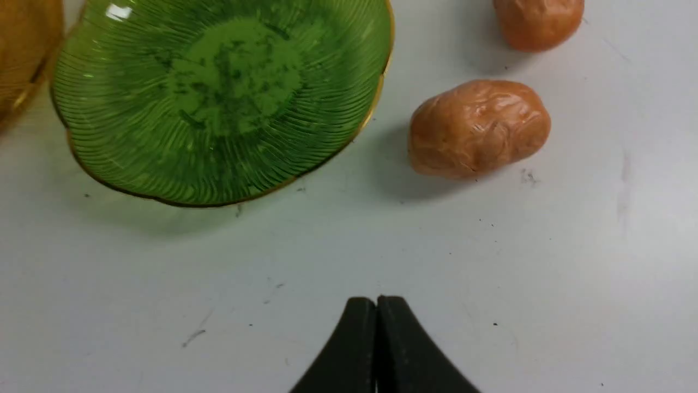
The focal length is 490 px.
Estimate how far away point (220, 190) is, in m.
0.35
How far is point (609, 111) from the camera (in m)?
0.37
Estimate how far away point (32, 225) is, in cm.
36.9
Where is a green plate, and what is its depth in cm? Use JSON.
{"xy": [217, 99], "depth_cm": 39.2}
